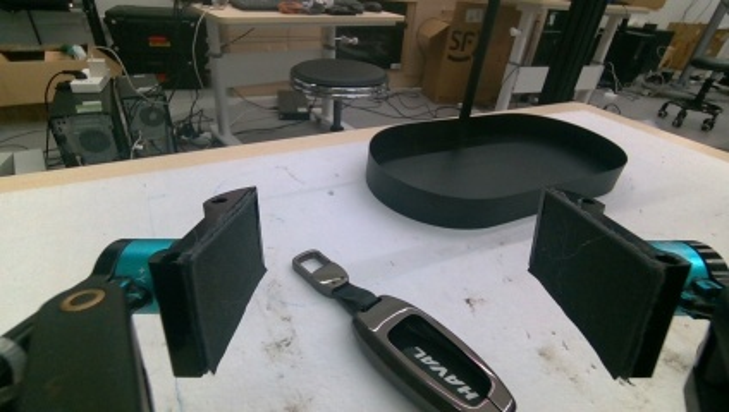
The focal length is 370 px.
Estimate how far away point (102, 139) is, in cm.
120.8
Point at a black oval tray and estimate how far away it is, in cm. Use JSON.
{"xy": [461, 170], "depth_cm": 40.3}
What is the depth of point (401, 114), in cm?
247.5
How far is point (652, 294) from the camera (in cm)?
6.7
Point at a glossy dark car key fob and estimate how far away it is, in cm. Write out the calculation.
Pixel: (413, 349)
Edges: (376, 367), (422, 313)
Size in the image = √((422 - 376)² + (367 - 313)²) = 71 px
Real size ≈ 3.7 cm
Distance from the camera = focal length × real size / size in the image = 370 × 3.7 / 71 = 19.3 cm
